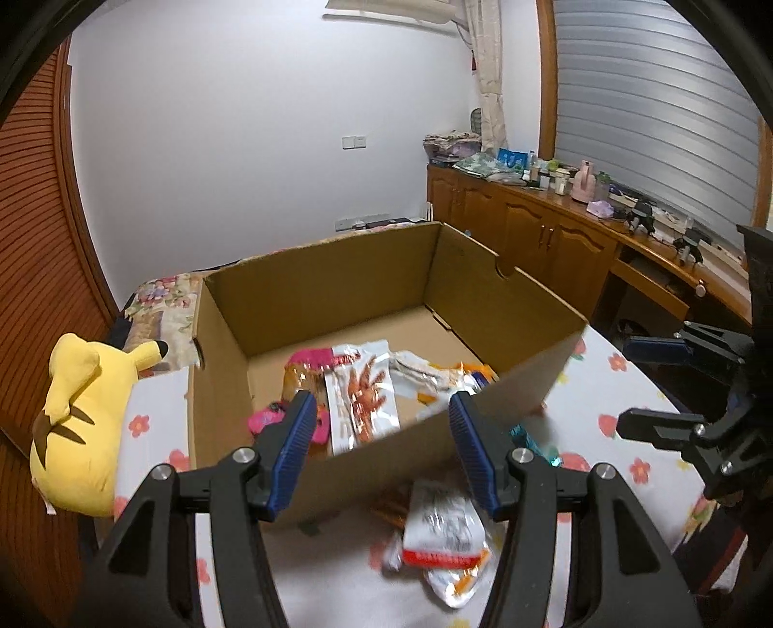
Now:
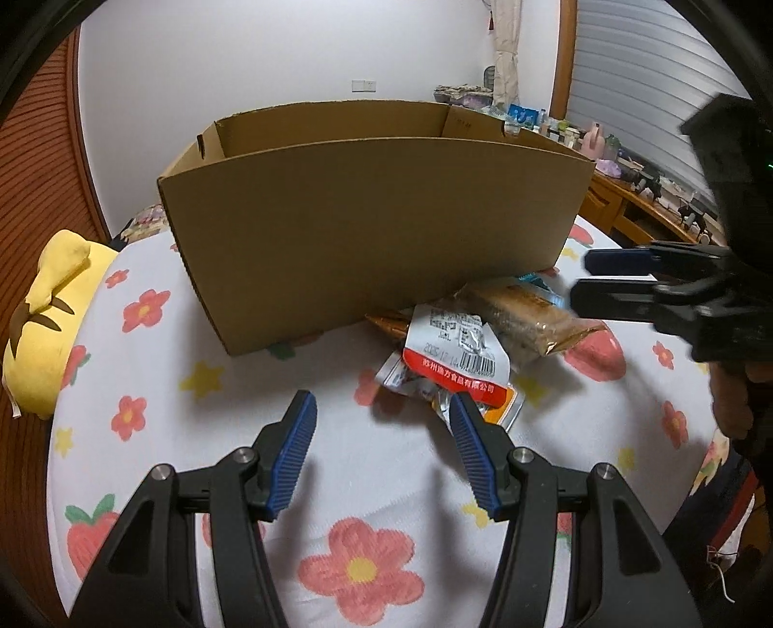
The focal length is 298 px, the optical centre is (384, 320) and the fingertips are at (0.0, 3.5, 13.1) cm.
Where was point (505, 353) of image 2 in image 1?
[481, 526]
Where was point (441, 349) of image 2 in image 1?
[430, 543]
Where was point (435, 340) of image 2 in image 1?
[425, 537]
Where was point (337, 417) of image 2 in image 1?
[356, 577]
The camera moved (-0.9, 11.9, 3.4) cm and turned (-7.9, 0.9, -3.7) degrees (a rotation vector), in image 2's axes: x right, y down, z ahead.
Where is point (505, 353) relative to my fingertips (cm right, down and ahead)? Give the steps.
In image 1: (481, 526)
Lens distortion: too large to triangulate
Depth: about 16.6 cm
Right of the camera: about 7.2 cm
Down from the camera: about 2.0 cm
From the fingertips = (right, down, depth) - fingertips = (7.2, 2.0, 16.6) - (0.0, 3.5, 13.1) = (7.2, -1.5, 3.5) cm
Would closing now pinch that exact spot? no
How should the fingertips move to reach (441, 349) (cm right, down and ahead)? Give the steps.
In image 1: (430, 543)
Lens distortion: too large to triangulate
Depth: about 15.3 cm
Right of the camera = (x - centre x) * depth / focal length = (441 - 384) * 15.3 / 298 = 2.9 cm
Down from the camera = (y - centre y) * depth / focal length = (349 - 320) * 15.3 / 298 = 1.5 cm
From the fingertips = (right, down, depth) - fingertips = (2.9, 1.5, 15.3) - (0.0, 3.5, 13.1) = (2.9, -2.0, 2.2) cm
Would closing now pinch that exact spot? no
